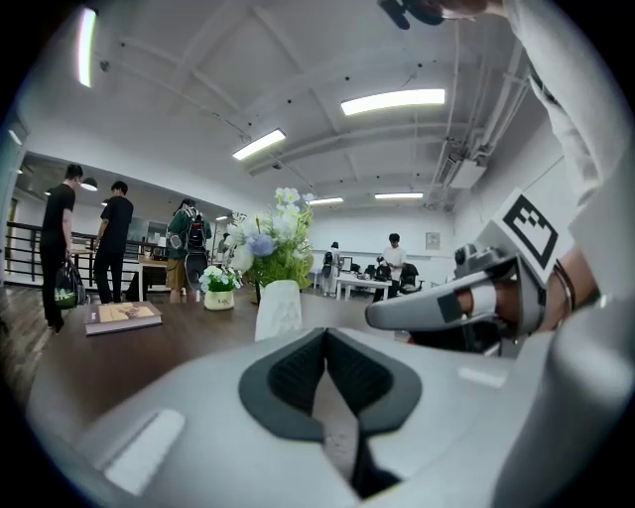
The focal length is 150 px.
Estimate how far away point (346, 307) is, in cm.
81.1
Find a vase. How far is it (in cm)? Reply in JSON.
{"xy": [279, 309], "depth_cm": 19.1}
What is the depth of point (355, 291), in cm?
459.6
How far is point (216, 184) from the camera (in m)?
3.045
